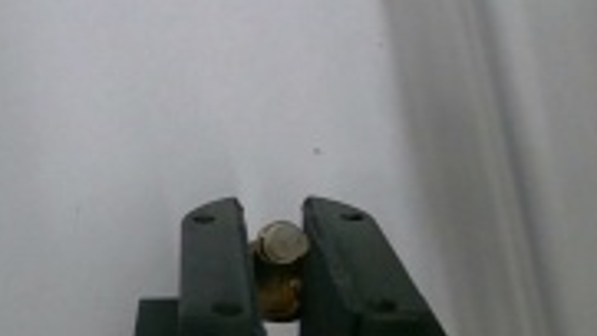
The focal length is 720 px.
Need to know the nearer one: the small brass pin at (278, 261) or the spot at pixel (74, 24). The small brass pin at (278, 261) sits closer.
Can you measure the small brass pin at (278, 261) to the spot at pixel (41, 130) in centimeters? It comes to 6.6 centimetres.
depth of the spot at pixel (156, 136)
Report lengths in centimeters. The spot at pixel (156, 136) sits about 13.1 centimetres away.
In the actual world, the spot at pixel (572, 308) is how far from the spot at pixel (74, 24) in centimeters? About 10.4 centimetres.
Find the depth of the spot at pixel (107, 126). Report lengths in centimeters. It's 13.1 centimetres away.
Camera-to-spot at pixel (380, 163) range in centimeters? The spot at pixel (380, 163) sits about 13.3 centimetres away.
